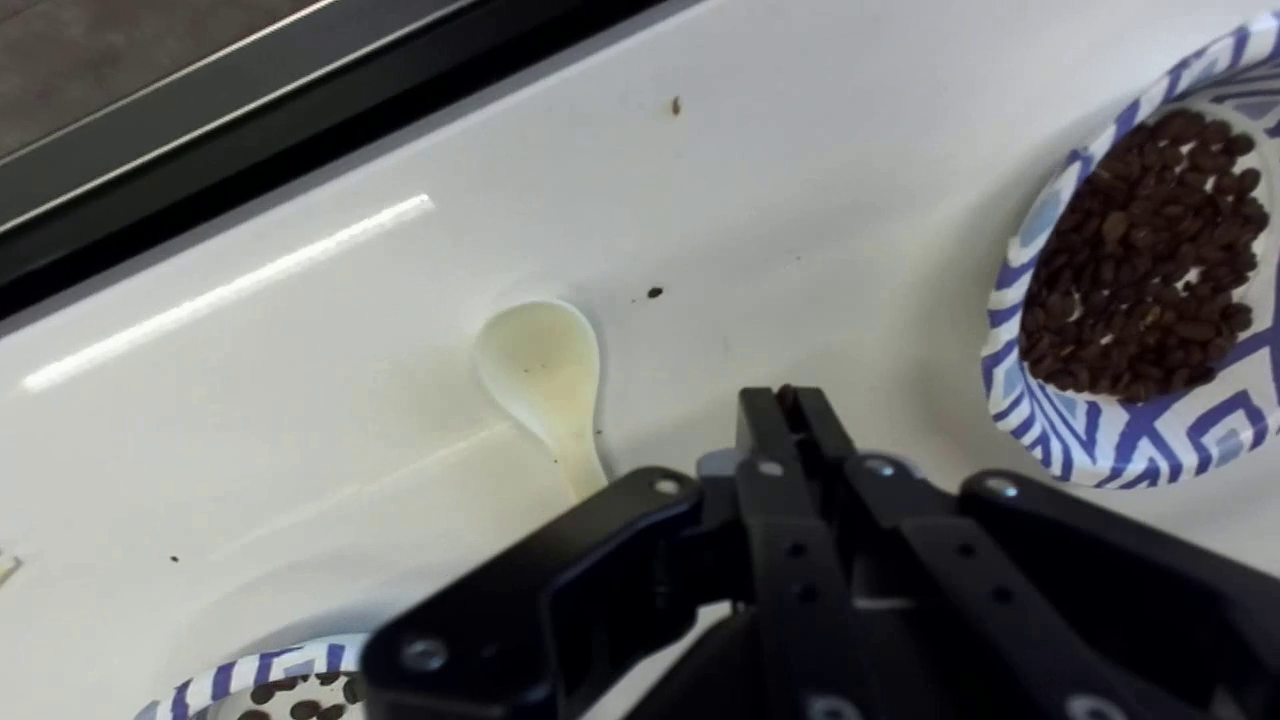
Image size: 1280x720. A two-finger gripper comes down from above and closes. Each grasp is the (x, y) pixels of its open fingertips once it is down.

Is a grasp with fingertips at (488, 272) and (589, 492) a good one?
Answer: Yes

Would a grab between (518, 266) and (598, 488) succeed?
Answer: Yes

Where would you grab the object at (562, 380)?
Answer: [[453, 432], [660, 320]]

